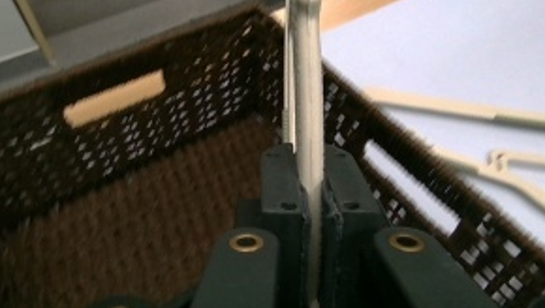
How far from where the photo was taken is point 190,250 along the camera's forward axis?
314 mm

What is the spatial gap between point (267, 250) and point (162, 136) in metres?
0.307

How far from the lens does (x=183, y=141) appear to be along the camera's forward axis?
376 millimetres

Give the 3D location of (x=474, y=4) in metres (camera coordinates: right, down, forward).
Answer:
(0.274, -0.203, 0.558)

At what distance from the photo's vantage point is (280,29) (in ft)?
1.013

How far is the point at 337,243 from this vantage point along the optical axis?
0.263ft

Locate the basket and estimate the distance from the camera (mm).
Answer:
(98, 211), 331 mm

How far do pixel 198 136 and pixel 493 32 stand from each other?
15.65 inches

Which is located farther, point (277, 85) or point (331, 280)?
point (277, 85)

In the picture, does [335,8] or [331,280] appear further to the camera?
[335,8]

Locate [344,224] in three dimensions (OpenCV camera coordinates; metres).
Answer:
(0.014, 0.014, 0.079)

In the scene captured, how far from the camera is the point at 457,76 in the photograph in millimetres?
463

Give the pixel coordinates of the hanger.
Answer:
[305, 70]

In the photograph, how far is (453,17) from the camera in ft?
1.755

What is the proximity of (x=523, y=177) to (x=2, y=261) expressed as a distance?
1.456 ft

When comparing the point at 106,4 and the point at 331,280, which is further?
the point at 106,4

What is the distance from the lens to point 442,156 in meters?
0.387

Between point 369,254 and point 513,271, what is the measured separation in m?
0.179

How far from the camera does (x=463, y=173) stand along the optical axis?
379 mm
